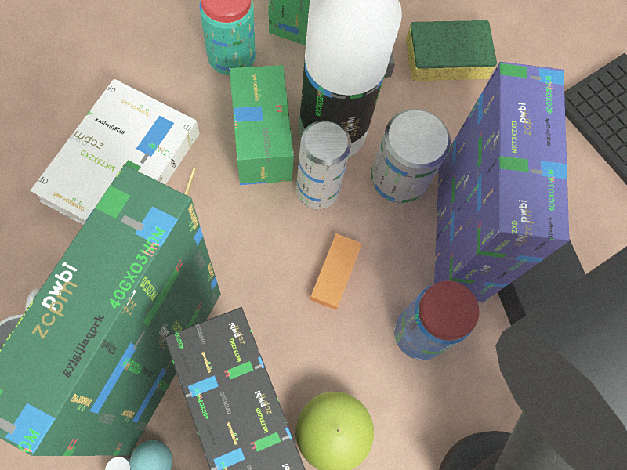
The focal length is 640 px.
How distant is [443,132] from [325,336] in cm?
26.6

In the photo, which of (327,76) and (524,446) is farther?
(327,76)

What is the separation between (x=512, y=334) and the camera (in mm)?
316

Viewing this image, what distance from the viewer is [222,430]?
0.421m

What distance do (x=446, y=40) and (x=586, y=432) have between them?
63.8 centimetres

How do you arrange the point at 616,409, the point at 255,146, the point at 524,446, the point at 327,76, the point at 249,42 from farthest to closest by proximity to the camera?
the point at 249,42 → the point at 255,146 → the point at 327,76 → the point at 524,446 → the point at 616,409

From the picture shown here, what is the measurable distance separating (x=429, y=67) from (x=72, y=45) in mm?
468

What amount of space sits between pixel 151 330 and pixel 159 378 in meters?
0.131

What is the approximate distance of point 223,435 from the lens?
42.0 centimetres

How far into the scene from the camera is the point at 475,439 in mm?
673

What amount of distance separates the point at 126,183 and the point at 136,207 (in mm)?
20

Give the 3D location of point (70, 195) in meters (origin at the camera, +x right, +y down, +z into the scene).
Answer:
(-0.280, -0.046, 0.733)

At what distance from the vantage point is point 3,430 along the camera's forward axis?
1.320 feet

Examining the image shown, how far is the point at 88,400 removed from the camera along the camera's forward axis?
0.455 meters

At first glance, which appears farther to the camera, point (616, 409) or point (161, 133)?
point (161, 133)

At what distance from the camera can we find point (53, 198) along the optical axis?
2.397 feet

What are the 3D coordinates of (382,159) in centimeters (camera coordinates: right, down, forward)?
(7.9, -8.6, 72.5)

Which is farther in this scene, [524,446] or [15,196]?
[15,196]

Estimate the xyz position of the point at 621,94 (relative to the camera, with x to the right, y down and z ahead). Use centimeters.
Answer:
(41.1, -18.8, 85.0)

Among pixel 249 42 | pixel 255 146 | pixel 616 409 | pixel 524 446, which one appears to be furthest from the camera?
pixel 249 42

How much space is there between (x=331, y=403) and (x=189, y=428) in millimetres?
164

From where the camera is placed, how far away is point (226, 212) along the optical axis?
0.775m

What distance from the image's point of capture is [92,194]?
735 mm
